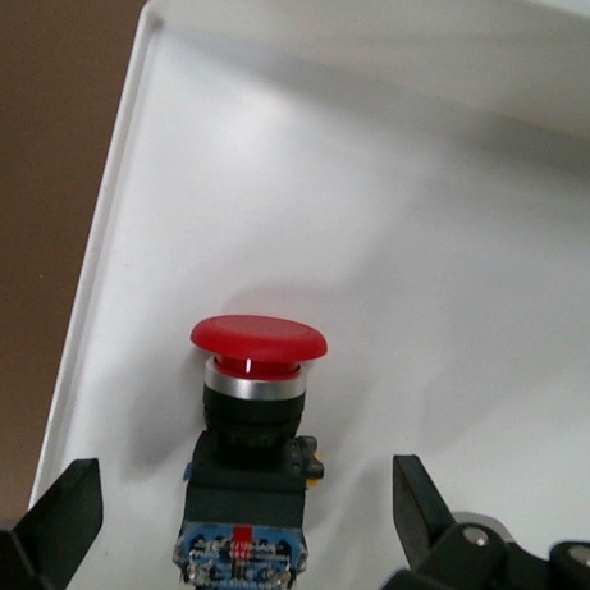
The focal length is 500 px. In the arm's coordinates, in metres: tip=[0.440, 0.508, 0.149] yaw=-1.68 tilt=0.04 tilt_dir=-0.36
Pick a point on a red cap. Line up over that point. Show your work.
Red cap: at (252, 346)
Where the gripper would land: (246, 465)
Gap right in the picture ≈ 0.003 m
Gap up in the picture ≈ 0.046 m
Picture right, in the arm's axes = (cos(yaw), sin(yaw)) = (cos(-1.68), sin(-1.68)) = (-0.109, -0.994)
Picture up, in the arm's axes = (-sin(yaw), cos(yaw)) = (0.994, -0.109)
Move = gap right · picture right + gap up · picture up = 0.003 · (-0.109, -0.994) + 0.046 · (0.994, -0.109) = (0.045, -0.008) m
New position = tip + move = (0.440, 0.508) + (0.045, -0.008) = (0.485, 0.500) m
Length of the move = √(0.045² + (-0.008)²) = 0.046 m
Lined up before the move (within 0.02 m)? 0.046 ≥ 0.02, so no
